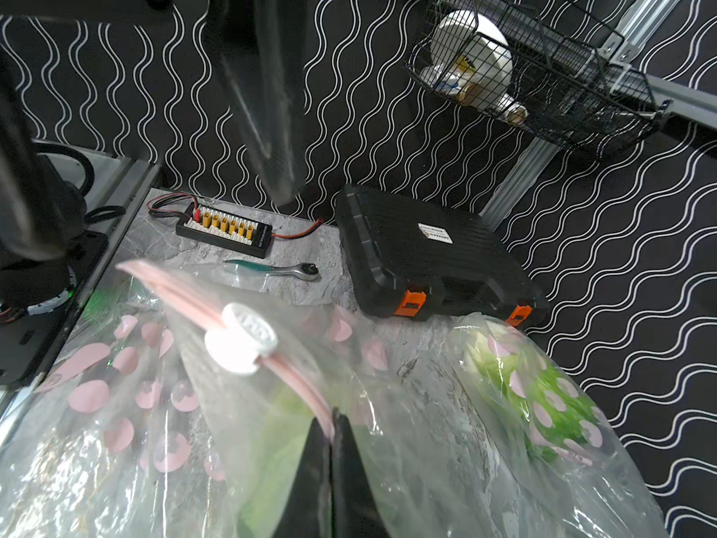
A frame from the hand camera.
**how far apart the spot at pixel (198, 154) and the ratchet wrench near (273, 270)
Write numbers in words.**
twenty-six centimetres

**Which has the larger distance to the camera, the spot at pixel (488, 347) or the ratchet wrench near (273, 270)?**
the ratchet wrench near (273, 270)

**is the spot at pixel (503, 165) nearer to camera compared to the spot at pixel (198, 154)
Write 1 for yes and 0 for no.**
0

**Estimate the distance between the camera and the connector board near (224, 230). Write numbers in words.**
forty-six centimetres

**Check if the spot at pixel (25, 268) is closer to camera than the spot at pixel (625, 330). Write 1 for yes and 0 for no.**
1

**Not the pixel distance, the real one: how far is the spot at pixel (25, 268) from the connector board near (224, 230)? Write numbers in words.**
twenty-three centimetres

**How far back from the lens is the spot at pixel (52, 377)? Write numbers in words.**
twenty-six centimetres

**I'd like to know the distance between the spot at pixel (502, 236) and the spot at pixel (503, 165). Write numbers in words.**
fifteen centimetres

